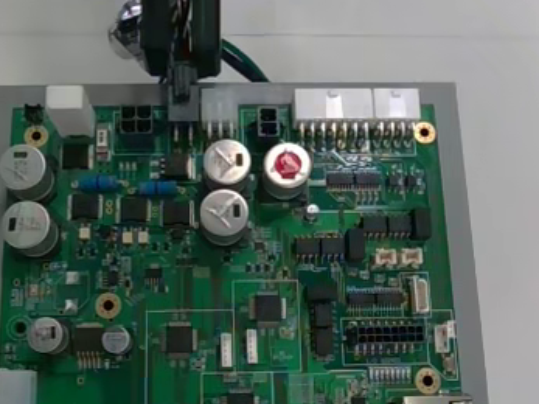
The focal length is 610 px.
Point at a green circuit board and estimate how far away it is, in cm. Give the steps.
Location: (328, 328)
Edge pixels: (2, 288), (450, 281)
Apparent size = sqrt((450 - 2)^2 + (288 - 281)^2) = 448 px
Actual size ≈ 16.7 cm
Depth = focal length * actual size / apparent size = 610 * 16.7 / 448 = 22.7 cm
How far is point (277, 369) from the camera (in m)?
0.22
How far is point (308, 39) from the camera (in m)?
0.42
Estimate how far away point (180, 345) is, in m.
0.22
